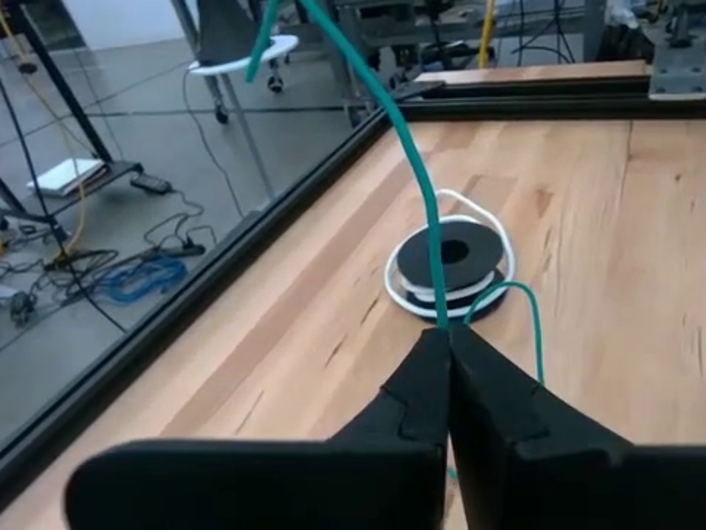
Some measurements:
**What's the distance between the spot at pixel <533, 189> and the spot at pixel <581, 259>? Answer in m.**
0.11 meters

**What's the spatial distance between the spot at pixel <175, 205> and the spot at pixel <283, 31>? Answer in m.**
1.53 meters

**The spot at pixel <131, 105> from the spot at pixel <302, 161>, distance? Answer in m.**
2.12 meters

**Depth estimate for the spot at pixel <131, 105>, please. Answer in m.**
3.86 meters

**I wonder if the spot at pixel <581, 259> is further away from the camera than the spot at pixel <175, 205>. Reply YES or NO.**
NO

